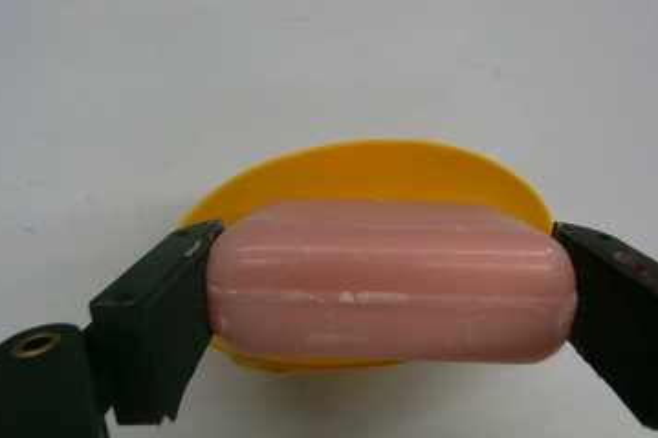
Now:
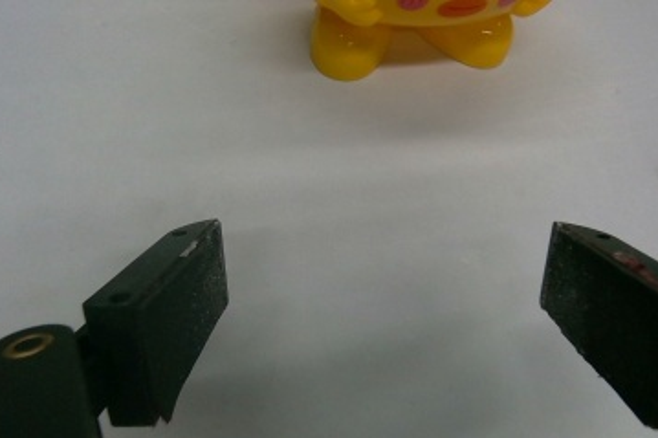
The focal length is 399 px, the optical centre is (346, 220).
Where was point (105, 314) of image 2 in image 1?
on the gripper
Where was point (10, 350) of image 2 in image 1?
on the gripper
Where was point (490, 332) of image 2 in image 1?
out of view
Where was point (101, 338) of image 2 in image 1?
on the gripper
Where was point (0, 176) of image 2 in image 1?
out of view
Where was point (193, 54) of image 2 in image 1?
hidden
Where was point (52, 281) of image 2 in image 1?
out of view
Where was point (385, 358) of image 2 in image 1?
out of view
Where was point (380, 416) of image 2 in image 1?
out of view
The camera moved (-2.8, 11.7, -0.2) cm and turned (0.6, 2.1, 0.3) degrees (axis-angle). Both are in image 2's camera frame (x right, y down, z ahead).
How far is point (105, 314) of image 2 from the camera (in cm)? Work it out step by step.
Same point in image 1: it moves with the camera, so can't triangulate
Depth ≈ 6.1 cm
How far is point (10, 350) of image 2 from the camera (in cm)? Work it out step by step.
Same point in image 1: it moves with the camera, so can't triangulate
Depth ≈ 5.9 cm
